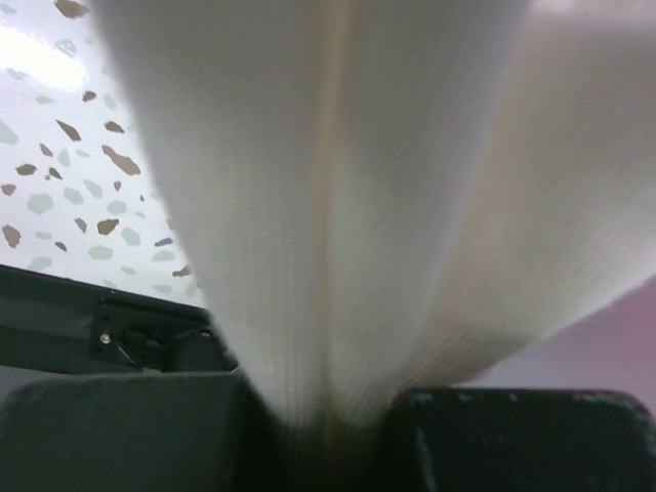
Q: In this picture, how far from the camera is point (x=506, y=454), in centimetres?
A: 3.0 cm
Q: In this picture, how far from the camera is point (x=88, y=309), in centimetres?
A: 36.9 cm
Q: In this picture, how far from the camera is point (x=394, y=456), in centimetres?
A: 3.9 cm
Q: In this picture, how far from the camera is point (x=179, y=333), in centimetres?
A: 38.1 cm
